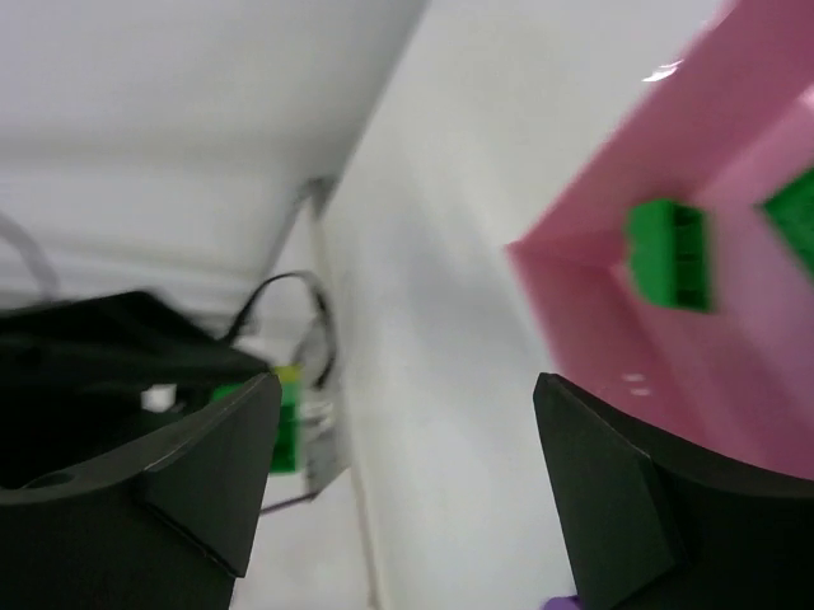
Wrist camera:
- Starting from the centre of the picture, which direction leads away from the green block at <665, 231>, left or right?
- left
- Would it be wrong to say the part of the wide pink container at <721, 132> is in the left half of the picture?
- yes
- With the least rotation, the arm should get the green block at <665, 231> off the edge of the image. Should the camera yaw right or left?
- left
